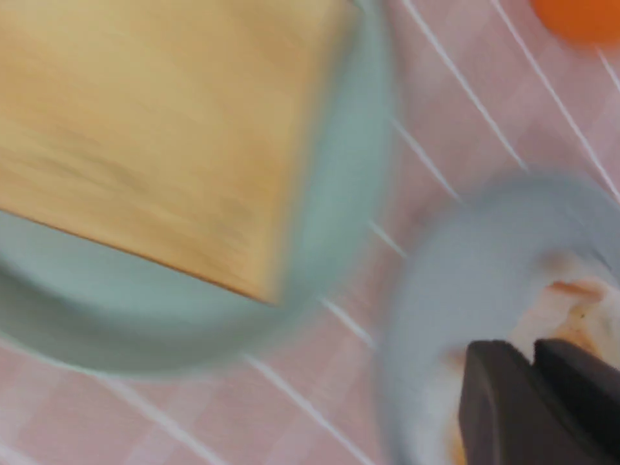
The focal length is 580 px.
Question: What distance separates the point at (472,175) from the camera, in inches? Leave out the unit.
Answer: 11.0

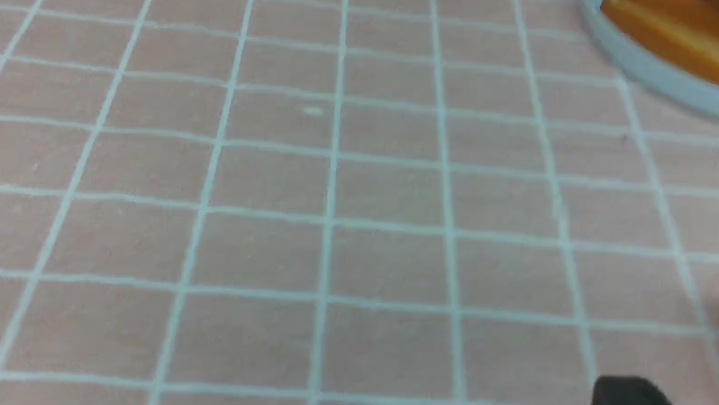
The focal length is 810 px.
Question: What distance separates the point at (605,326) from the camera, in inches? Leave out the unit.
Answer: 11.1

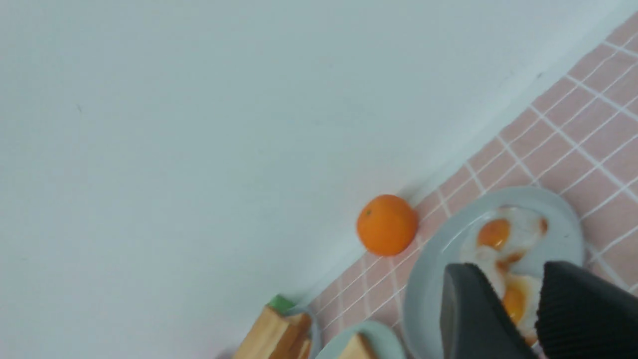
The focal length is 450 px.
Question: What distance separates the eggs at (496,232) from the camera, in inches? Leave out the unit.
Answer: 16.5

